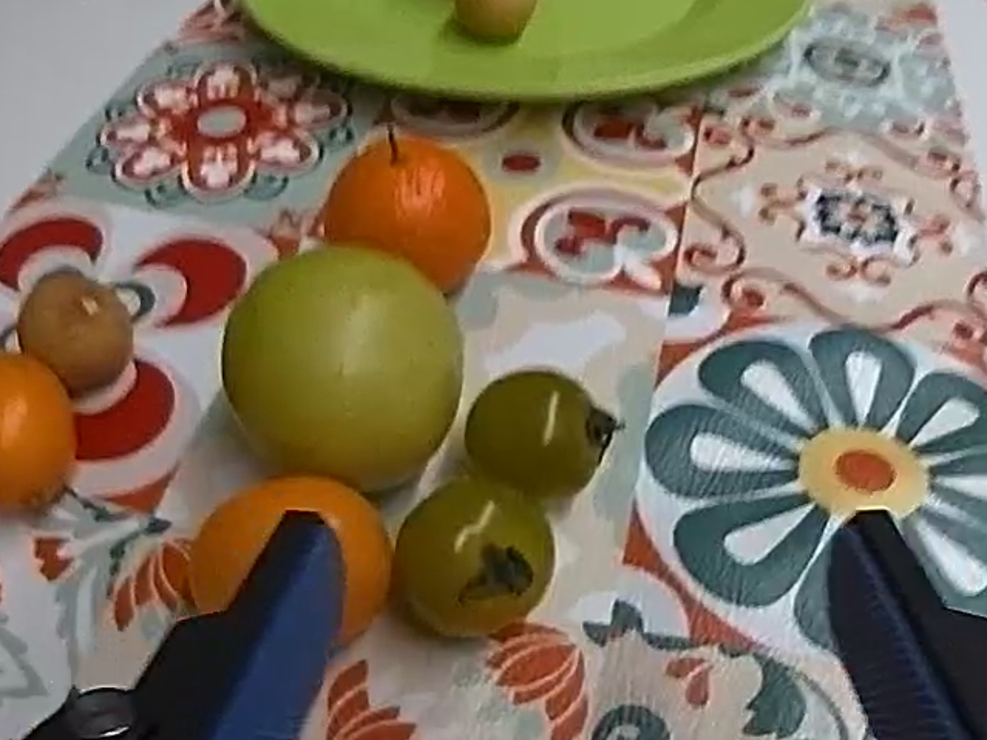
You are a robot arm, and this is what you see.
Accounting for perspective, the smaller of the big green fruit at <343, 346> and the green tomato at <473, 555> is the green tomato.
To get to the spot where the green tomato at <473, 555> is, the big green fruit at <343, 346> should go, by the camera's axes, 1.0 in right, 1.4 in down and 0.3 in back.
